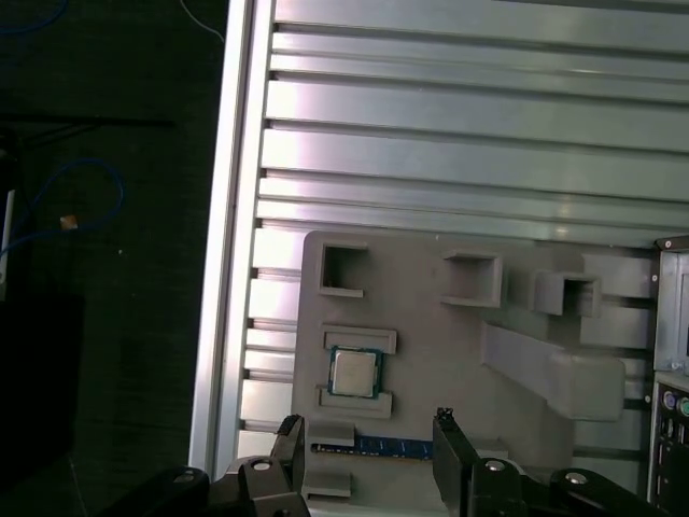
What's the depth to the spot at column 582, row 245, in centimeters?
Around 33.5 cm
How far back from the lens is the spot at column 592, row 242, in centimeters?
Around 33.5 cm
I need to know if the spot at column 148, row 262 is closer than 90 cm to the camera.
Nope
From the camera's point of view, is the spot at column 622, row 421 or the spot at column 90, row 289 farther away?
The spot at column 90, row 289
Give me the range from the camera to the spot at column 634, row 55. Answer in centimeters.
Around 33.9 cm
